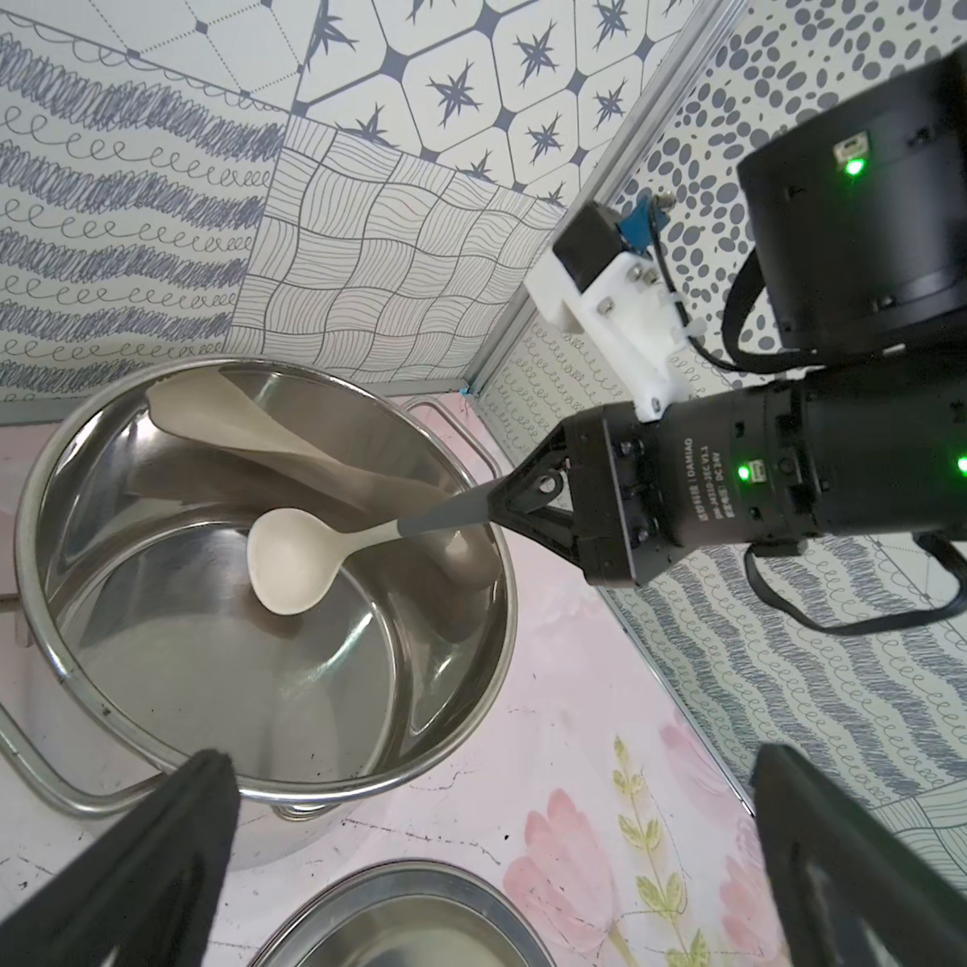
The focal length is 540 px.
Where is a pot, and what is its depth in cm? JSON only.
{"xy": [339, 696], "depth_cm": 42.6}
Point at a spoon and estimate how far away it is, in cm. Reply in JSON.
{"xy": [296, 552], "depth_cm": 43.1}
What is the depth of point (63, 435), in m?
0.260
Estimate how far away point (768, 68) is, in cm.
55.5
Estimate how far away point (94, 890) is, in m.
0.065
